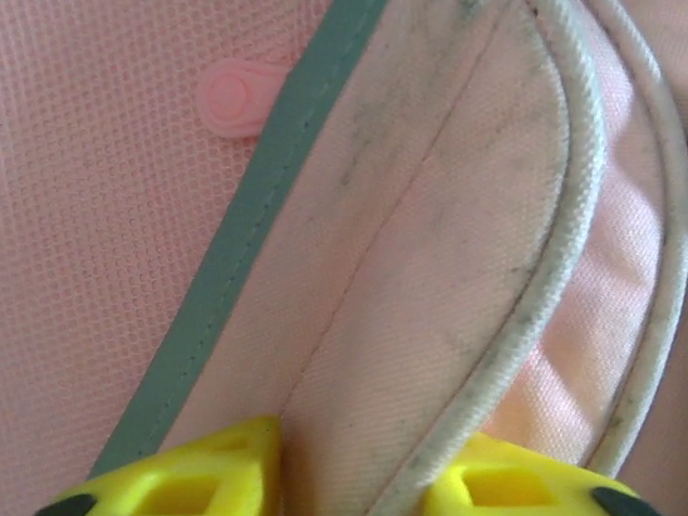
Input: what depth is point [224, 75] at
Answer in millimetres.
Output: 97 millimetres
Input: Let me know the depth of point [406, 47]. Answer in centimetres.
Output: 8.6 centimetres
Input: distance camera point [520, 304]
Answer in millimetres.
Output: 70 millimetres
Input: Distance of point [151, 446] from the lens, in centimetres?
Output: 11.0 centimetres
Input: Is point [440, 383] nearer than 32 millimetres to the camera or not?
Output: no
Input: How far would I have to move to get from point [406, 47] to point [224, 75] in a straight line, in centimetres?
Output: 3.7 centimetres
